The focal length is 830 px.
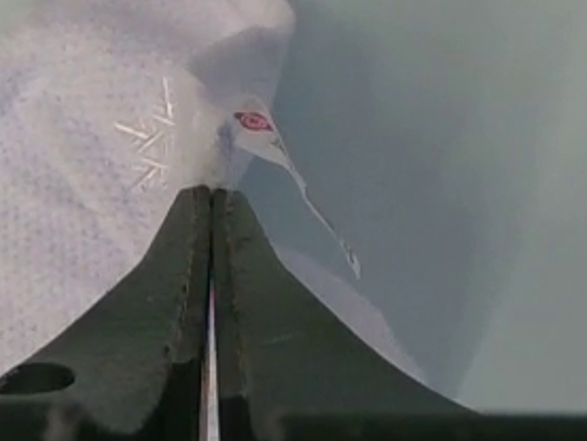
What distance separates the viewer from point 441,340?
246mm

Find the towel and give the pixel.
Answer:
(11, 204)

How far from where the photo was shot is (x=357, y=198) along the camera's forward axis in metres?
0.264

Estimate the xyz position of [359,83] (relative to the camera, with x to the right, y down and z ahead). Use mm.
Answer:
(21, -45, 275)

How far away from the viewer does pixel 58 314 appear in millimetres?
276

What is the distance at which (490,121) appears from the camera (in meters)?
0.260

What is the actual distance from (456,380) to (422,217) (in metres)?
0.050

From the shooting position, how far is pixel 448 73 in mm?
268

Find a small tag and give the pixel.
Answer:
(255, 119)

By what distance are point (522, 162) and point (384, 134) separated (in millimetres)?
43

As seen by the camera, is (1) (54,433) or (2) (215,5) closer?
(1) (54,433)

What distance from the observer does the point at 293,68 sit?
28.3 centimetres

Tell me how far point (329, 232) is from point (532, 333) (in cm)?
6.7

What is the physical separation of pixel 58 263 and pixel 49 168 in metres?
0.036

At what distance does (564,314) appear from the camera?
0.785 feet

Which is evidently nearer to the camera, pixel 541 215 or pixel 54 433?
pixel 54 433

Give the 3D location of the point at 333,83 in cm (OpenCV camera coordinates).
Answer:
(1.3, -4.5, 27.8)

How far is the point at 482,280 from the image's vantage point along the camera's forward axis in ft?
0.812
